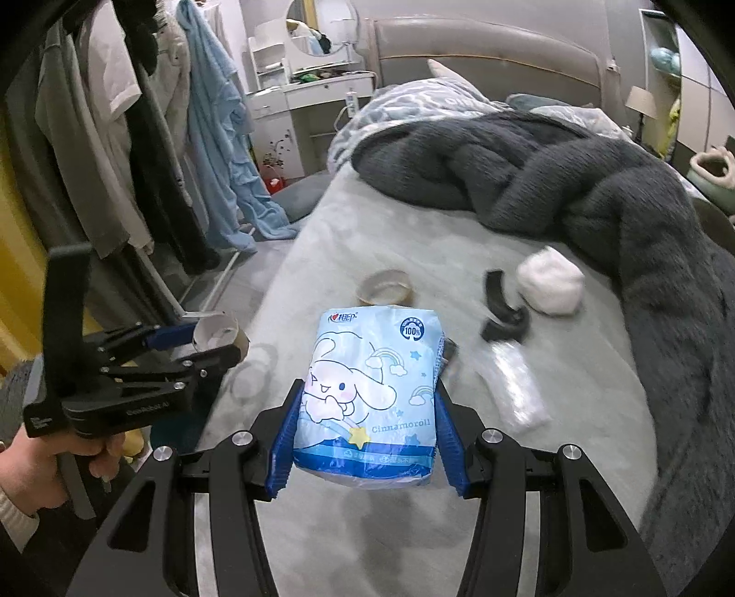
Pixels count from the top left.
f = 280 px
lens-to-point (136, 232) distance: 0.491 meters
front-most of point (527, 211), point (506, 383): point (506, 383)
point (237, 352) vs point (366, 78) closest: point (237, 352)
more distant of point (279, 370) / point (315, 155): point (315, 155)
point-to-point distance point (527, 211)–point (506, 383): 0.233 meters
